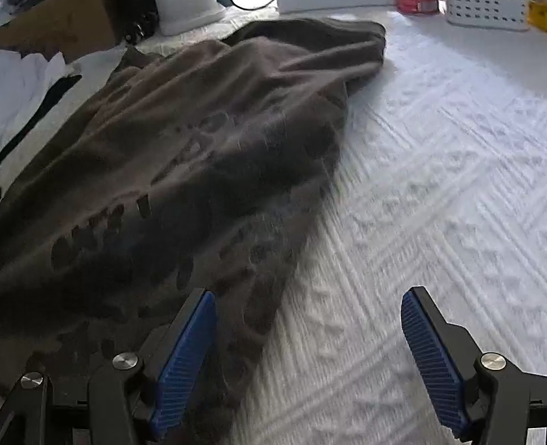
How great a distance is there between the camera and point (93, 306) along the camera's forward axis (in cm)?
14.7

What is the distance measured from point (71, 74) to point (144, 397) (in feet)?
1.672

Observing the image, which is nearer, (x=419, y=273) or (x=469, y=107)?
(x=419, y=273)

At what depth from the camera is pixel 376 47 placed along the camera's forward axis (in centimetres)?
24.1

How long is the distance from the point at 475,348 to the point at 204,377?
0.091m

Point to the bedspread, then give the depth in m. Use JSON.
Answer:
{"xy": [510, 198], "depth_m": 0.144}

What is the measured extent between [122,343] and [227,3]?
21.14 inches

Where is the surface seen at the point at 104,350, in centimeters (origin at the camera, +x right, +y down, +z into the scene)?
(-7.6, 5.7, 13.4)

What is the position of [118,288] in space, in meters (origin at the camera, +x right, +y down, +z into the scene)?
(-0.073, 0.031, 0.150)

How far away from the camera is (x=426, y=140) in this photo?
187 mm

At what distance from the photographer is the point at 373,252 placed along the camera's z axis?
149 mm

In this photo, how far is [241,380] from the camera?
0.380 feet

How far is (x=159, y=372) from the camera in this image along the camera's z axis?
0.076 meters

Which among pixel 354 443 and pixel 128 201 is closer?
pixel 354 443

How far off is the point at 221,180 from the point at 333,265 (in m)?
0.065

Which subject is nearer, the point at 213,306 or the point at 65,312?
the point at 213,306

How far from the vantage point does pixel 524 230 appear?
0.131 meters

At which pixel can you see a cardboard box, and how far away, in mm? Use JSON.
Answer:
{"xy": [53, 18], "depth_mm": 401}

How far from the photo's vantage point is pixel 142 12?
489mm
